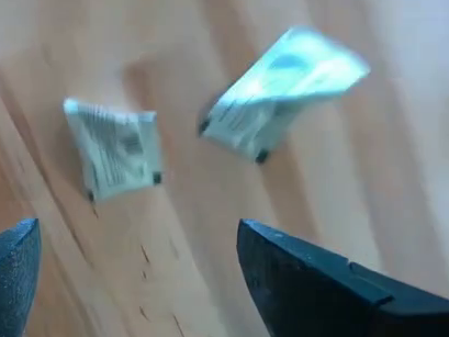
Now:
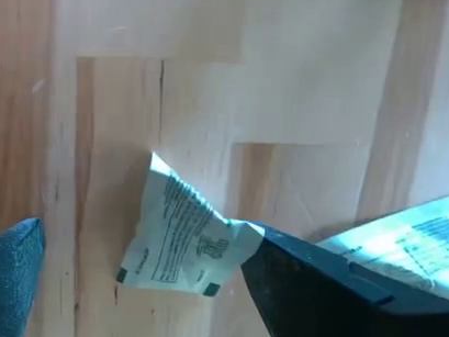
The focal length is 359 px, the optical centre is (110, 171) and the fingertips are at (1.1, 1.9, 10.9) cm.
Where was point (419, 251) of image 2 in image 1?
[275, 83]
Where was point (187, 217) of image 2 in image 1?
[104, 133]
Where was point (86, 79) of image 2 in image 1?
out of view
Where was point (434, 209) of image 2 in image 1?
[275, 51]
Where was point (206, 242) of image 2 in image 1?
[126, 141]
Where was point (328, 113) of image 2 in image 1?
[167, 23]
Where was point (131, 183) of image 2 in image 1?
[64, 130]
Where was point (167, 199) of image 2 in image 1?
[86, 126]
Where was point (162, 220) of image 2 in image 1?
[91, 141]
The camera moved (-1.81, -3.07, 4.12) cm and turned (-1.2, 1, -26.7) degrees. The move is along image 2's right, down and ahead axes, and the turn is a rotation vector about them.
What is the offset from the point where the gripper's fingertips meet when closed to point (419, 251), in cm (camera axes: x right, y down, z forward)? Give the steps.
Match in image 1: (275, 83)
Lens distortion: small
With the camera's turn undone = (275, 83) rotated by (1.2, -1, 26.7) degrees = (292, 158)
Parallax in x = 292 - 419 = -127 px
Pixels from centre = 292 - 110 = 182 px
Depth = (focal length * move right - pixels from centre * move ahead) / parallax = (359 * (-1.81) - 182 * 4.12) / (-127) = (-649.79 - 749.84) / (-127) = -1399.63 / (-127) = 11.0 cm
Right of the camera = (x - centre x) * depth / focal length = (419 - 110) * 11.0 / 359 = 9.5 cm
Down from the camera = (y - centre y) * depth / focal length = (251 - 171) * 11.0 / 359 = 2.5 cm
From the fingertips = (right, down, depth) - fingertips = (9.5, 2.5, 11.0) - (1.1, 1.9, 10.9) = (8.4, 0.6, 0.1) cm
Would closing now pinch that exact spot? no
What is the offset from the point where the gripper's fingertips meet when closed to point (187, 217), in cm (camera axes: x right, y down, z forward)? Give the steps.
Match in image 1: (104, 133)
Lens distortion: small
With the camera's turn undone = (104, 133) rotated by (1.2, -1, 26.7) degrees = (117, 126)
Parallax in y = 126 - 217 = -91 px
Pixels from centre = 126 - 171 = -45 px
Depth = (focal length * move down - pixels from centre * move ahead) / parallax = (359 * (-3.07) - (-45) * 4.12) / (-91) = (-1102.13 - (-185.4)) / (-91) = -916.73 / (-91) = 10.1 cm
Right of the camera = (x - centre x) * depth / focal length = (187 - 110) * 10.1 / 359 = 2.2 cm
Down from the camera = (y - centre y) * depth / focal length = (217 - 171) * 10.1 / 359 = 1.3 cm
From the fingertips = (right, down, depth) - fingertips = (2.2, 1.3, 10.1) - (1.1, 1.9, 10.9) = (1.1, -0.6, -0.8) cm
Would closing now pinch that exact spot? yes
